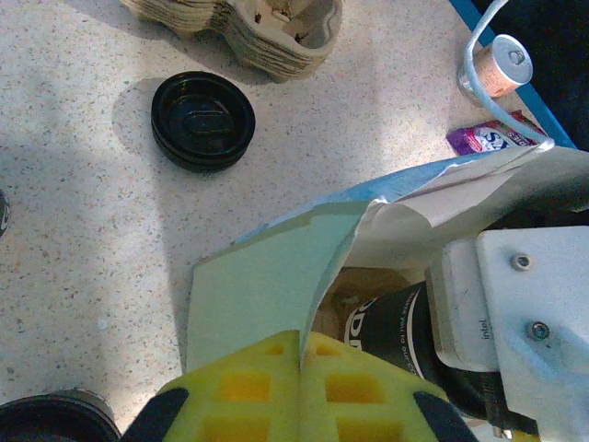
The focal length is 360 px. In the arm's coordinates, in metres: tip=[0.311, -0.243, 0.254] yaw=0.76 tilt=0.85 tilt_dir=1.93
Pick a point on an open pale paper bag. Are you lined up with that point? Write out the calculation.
Open pale paper bag: at (257, 285)
Spot straight below the gripper: (195, 334)
Offset right in the picture: about 0.013 m
Offset up in the picture: about 0.026 m
Picture right, in the arm's axes = (cos(yaw), sin(yaw)) = (cos(0.76), sin(0.76)) = (0.725, 0.689)
Picture up, in the arm's axes = (-sin(yaw), cos(yaw)) = (-0.689, 0.725)
Move = offset right * picture right + offset up * picture up = 0.013 * (0.725, 0.689) + 0.026 * (-0.689, 0.725) = (-0.008, 0.028) m
Target = tip + move = (0.311, -0.243) + (-0.008, 0.028) = (0.303, -0.215) m
Length of the move = sqrt((-0.008)^2 + 0.028^2) = 0.029 m
Lined up (within 0.02 m)? 0.029 >= 0.02, so no
